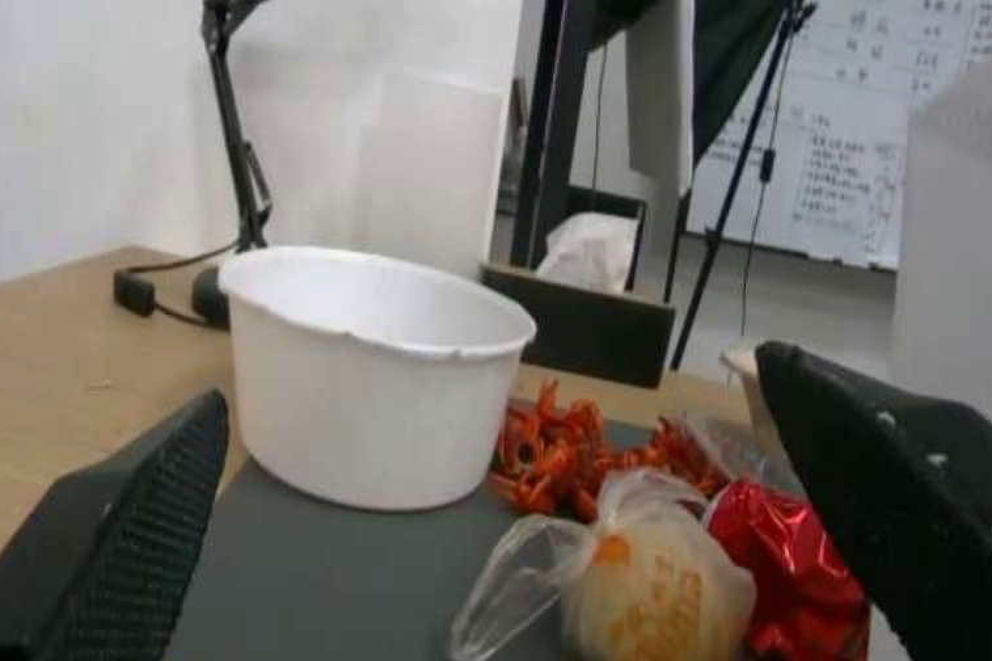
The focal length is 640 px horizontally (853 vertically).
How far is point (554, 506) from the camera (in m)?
0.432
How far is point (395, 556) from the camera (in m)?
0.357
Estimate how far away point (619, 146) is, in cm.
264.5
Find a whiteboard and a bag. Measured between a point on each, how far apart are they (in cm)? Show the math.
Whiteboard: at (900, 25), depth ≈ 233.8 cm
Bag: at (651, 592), depth ≈ 28.6 cm
Gap across the image ≈ 189.3 cm
Depth gap = 233.8 - 28.6 = 205.2 cm
Distance = √(gap across the image² + depth gap²) = √(189.3² + 205.2²) = 279.2 cm
